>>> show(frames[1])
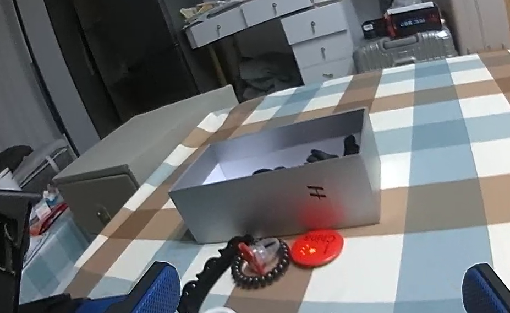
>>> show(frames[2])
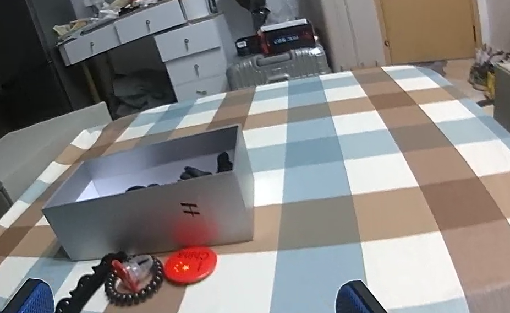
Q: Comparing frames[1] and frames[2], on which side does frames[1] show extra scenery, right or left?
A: Left
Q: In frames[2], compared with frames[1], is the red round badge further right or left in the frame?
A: Left
